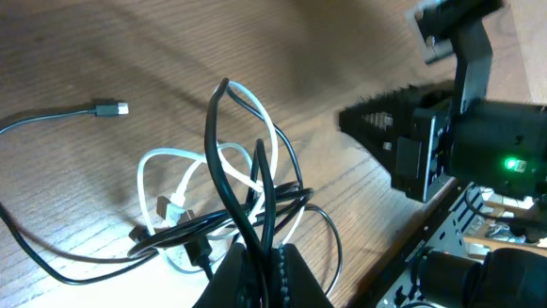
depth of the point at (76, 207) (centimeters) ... 21.3
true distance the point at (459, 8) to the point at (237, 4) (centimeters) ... 18.7
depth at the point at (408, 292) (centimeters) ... 38.3
